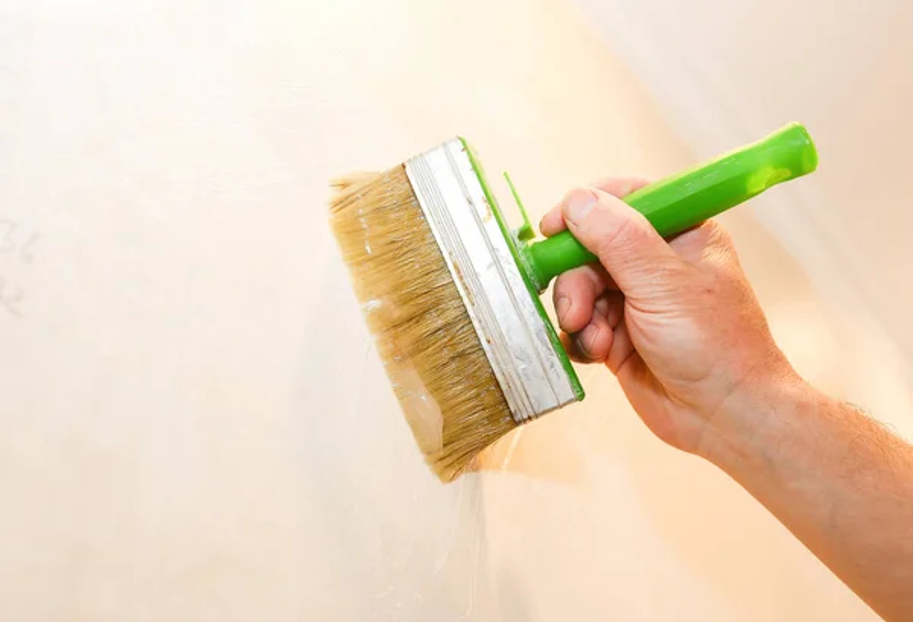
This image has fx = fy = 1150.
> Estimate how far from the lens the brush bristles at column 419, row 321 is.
54.5 centimeters
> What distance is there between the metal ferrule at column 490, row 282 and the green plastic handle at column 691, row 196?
9.9 centimeters
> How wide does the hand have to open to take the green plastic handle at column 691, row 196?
2.3 centimeters
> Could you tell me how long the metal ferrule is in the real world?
13.0 centimeters
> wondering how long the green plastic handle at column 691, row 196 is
13.9 centimeters
